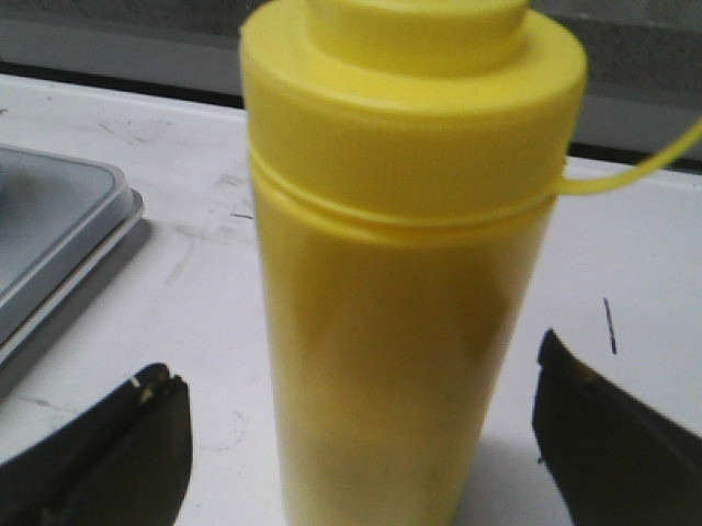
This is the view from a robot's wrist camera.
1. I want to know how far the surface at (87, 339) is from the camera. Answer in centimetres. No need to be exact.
approx. 25 centimetres
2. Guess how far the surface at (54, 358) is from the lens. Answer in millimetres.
approx. 241 millimetres
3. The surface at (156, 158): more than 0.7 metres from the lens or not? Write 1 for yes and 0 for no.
0
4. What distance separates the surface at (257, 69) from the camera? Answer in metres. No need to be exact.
approx. 0.09 metres
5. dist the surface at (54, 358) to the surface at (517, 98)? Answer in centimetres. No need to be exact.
approx. 23 centimetres
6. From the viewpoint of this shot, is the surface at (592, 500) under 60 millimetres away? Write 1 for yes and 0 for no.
0
